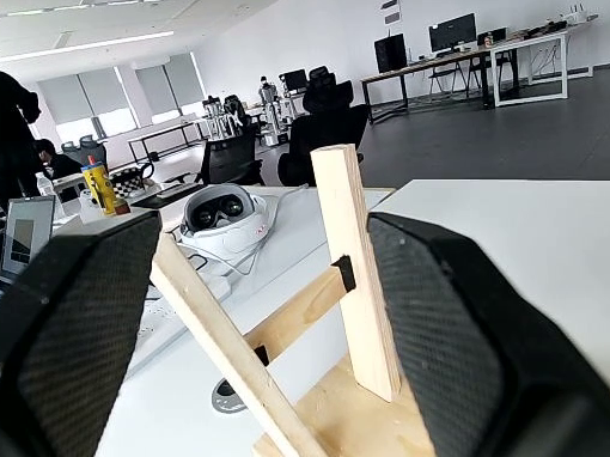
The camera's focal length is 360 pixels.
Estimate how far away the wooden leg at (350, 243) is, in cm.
30.6
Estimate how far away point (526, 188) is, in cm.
62.7
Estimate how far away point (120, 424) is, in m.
0.399
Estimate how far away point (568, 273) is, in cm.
41.5
